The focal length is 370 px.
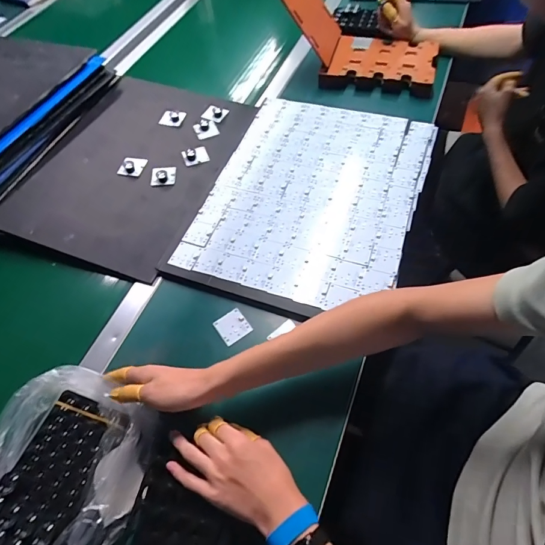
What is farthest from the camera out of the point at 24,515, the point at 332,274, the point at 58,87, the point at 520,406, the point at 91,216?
the point at 58,87

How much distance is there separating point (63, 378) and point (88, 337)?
0.715ft

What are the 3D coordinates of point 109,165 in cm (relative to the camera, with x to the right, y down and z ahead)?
(-33.0, -21.7, 75.5)

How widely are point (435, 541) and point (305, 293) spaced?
0.35 m

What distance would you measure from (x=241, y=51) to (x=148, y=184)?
0.65m

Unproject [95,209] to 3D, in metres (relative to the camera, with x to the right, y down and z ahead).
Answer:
(-0.323, -0.115, 0.684)

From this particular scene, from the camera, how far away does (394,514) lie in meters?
0.47

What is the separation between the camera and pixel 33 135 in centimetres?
74.3

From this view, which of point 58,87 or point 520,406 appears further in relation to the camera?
point 58,87

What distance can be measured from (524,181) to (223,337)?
565 mm

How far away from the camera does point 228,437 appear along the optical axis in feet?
1.42

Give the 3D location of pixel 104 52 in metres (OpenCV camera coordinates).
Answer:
(-0.648, -0.851, 1.445)

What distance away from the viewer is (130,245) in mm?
646

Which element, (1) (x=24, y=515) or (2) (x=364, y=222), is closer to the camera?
(1) (x=24, y=515)

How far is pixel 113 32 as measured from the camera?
54.73 inches

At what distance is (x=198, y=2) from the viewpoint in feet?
3.97

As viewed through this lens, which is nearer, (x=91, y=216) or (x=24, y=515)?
(x=24, y=515)

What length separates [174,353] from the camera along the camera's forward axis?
1.846 feet

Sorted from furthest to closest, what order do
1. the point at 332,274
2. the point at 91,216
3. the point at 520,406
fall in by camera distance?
the point at 91,216, the point at 332,274, the point at 520,406

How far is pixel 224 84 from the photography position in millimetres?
1313

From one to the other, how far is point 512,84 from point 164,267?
67.8 cm

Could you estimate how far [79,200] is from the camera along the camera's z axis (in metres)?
0.70

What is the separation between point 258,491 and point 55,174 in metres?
0.69
